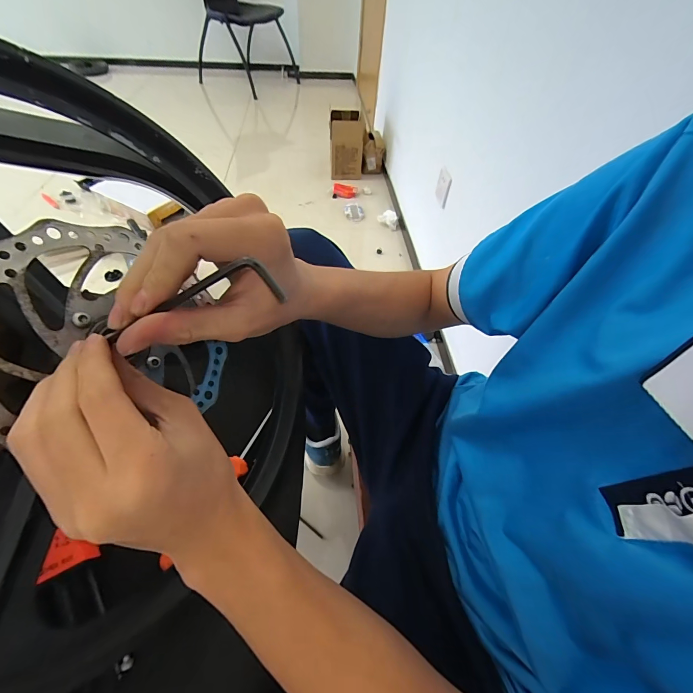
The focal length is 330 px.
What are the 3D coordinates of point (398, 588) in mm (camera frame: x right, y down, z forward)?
(59, 274, 378)

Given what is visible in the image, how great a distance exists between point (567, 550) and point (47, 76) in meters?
0.515

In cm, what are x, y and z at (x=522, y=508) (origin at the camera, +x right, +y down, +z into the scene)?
(15.6, 14.3, 29.5)

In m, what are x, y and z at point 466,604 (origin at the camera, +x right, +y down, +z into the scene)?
(0.116, 0.248, 0.321)

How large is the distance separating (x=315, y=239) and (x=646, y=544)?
0.465m

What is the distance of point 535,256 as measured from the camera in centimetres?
27.1

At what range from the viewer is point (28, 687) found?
0.194 m

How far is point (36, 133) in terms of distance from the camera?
29.9 centimetres

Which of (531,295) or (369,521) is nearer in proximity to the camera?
(531,295)

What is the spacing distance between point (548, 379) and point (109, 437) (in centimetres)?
27.4

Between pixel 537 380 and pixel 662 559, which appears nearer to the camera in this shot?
pixel 662 559

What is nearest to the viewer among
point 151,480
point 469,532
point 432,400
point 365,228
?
point 151,480

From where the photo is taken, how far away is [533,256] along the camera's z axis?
0.894 ft

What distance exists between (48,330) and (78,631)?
20.0 cm

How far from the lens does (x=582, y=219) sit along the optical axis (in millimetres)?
231

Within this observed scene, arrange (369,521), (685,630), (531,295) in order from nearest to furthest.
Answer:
1. (685,630)
2. (531,295)
3. (369,521)

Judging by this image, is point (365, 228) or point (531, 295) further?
point (365, 228)

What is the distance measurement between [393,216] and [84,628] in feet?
4.678

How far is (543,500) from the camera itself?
27.7cm

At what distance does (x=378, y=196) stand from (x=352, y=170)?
0.898 feet

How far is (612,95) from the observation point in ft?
1.950

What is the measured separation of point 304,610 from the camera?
199mm

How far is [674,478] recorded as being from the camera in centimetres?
18.7
